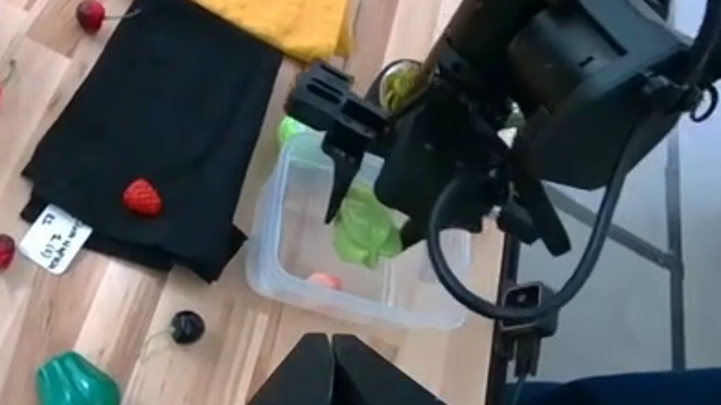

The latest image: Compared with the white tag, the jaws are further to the right in the image.
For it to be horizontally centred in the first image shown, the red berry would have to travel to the right.
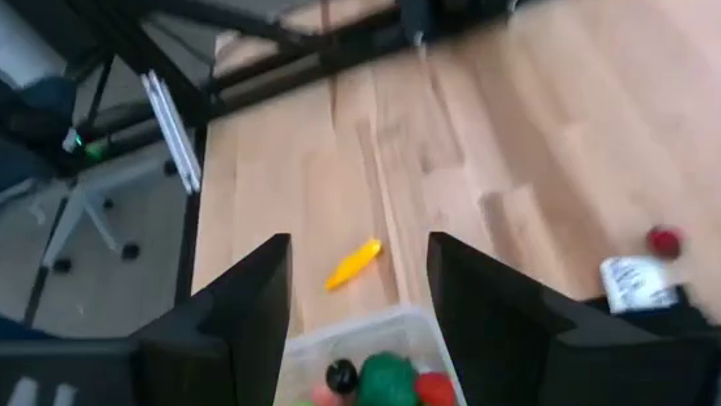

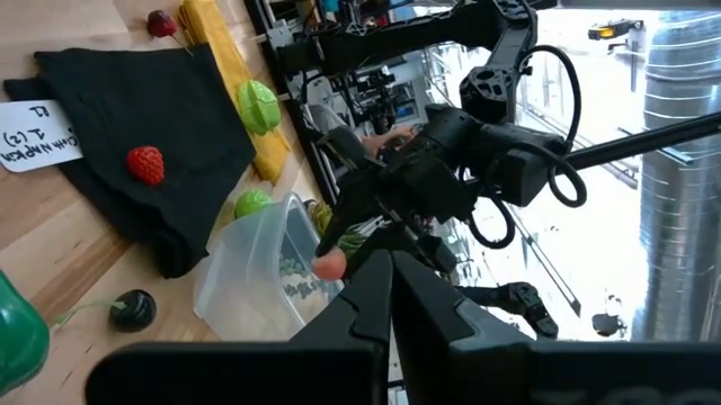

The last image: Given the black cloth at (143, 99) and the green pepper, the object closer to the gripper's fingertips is the green pepper.
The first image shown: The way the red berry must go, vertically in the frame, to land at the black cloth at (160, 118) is up.
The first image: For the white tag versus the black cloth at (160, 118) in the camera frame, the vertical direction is down.
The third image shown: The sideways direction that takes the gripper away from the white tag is right.
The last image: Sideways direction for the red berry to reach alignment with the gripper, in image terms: right.
